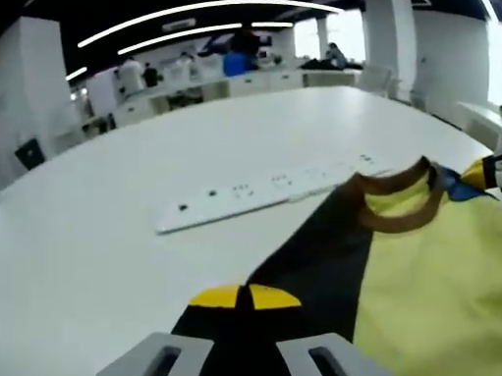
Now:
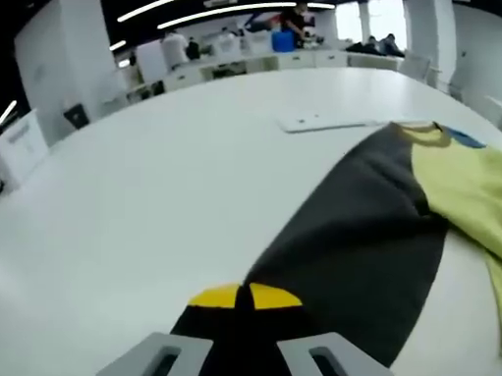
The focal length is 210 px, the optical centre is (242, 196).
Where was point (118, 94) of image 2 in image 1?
[72, 128]
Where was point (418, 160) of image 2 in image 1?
[368, 289]
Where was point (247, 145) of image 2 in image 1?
[104, 258]
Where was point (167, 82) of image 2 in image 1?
[116, 116]
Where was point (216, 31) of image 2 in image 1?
[175, 56]
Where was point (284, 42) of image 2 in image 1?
[235, 65]
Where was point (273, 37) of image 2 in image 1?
[224, 61]
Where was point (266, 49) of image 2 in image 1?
[217, 74]
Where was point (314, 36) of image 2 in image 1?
[272, 56]
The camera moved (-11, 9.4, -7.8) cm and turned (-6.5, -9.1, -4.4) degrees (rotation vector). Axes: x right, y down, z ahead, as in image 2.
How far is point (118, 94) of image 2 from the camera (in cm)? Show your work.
Match in image 1: (72, 128)
Lens distortion: too large to triangulate
Depth ≈ 176.4 cm
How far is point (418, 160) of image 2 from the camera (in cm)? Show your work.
Match in image 1: (368, 289)
Lens distortion: too large to triangulate
Depth ≈ 17.3 cm
